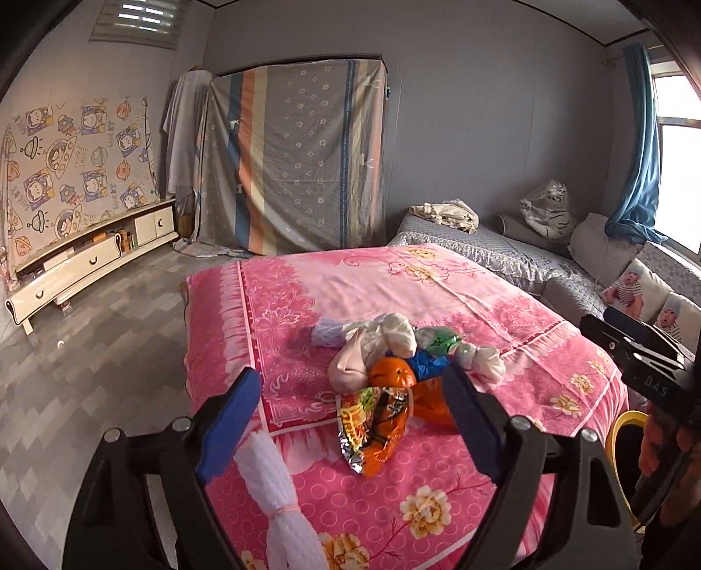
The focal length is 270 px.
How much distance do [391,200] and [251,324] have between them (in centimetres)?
211.6

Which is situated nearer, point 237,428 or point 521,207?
point 237,428

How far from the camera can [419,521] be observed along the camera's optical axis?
0.165m

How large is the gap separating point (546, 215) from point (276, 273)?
222.3cm

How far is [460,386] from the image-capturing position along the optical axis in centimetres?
9.3

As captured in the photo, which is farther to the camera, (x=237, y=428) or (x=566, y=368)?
(x=566, y=368)

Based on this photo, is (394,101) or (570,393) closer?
(570,393)

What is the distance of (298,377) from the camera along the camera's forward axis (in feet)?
1.048

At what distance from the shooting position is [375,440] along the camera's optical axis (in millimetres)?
231

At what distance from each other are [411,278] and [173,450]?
59.9 cm

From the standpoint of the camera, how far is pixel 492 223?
6.873 feet

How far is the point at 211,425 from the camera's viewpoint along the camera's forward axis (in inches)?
2.73

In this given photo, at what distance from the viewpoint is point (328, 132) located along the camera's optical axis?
1645mm

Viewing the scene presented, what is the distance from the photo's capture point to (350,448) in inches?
8.65

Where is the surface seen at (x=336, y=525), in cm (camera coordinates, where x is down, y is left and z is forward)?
(18.8, 1.2, 16.4)

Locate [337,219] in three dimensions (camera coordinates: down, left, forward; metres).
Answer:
(-0.575, 0.099, 1.932)

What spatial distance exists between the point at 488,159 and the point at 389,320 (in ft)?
7.450
